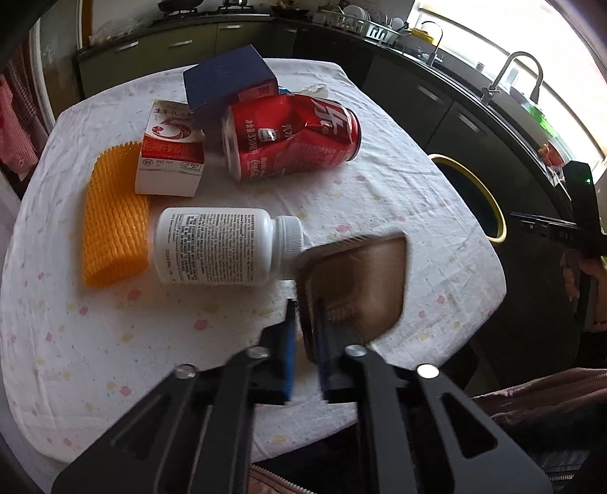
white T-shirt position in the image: Not visible.
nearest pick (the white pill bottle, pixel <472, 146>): white pill bottle
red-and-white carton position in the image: <171, 150>
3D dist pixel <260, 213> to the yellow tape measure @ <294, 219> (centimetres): Not in this picture.
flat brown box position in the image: <355, 283>
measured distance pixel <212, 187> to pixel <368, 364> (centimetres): 18
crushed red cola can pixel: <292, 139>
